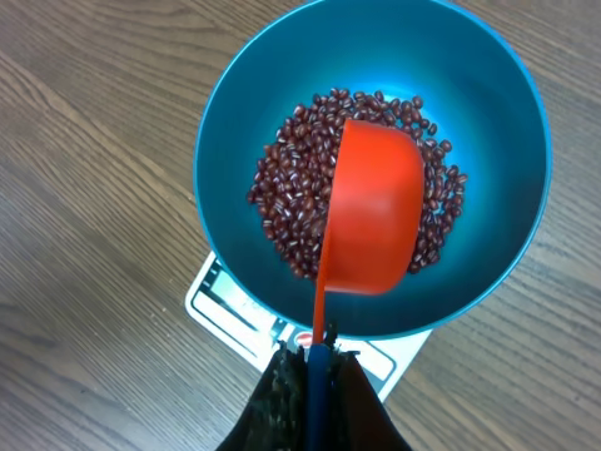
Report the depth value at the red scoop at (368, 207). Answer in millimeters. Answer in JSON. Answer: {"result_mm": 123}
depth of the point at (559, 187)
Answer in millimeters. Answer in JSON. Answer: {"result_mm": 257}
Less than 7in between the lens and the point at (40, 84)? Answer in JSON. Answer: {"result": false}
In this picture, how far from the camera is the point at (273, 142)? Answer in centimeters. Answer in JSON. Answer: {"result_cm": 25.8}
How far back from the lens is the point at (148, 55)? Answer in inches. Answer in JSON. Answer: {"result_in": 13.5}
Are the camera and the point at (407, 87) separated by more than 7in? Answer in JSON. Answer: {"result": true}
